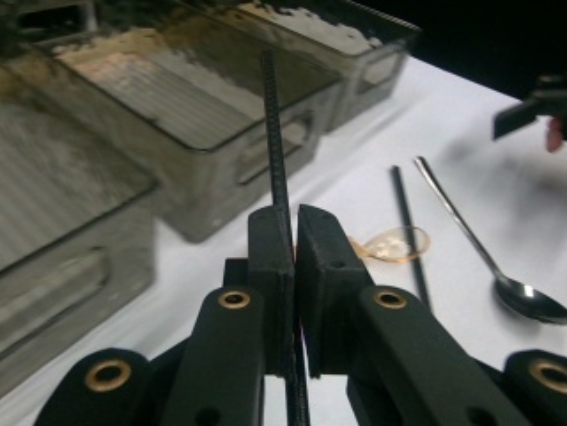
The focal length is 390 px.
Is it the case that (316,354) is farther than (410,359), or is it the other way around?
(316,354)

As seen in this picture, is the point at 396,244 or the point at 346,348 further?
the point at 396,244

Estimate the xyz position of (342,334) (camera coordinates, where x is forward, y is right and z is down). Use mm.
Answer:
(79, 12, 25)

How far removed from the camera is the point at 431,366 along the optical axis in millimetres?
55

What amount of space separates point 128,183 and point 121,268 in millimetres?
44

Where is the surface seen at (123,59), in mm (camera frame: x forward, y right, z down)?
(406, -175, -168)

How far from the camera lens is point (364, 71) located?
0.354 m

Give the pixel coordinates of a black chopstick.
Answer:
(273,134)

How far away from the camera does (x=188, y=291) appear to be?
226 millimetres

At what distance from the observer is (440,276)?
279 millimetres

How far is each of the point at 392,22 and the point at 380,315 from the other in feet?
1.451

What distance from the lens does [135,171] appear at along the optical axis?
0.602 ft

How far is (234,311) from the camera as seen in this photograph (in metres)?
0.065

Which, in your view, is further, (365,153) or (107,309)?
(365,153)

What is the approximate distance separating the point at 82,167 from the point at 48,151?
0.145 feet

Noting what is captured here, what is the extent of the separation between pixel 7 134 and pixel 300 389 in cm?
30.8

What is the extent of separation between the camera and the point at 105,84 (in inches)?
14.37

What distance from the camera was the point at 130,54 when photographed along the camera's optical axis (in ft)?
1.367
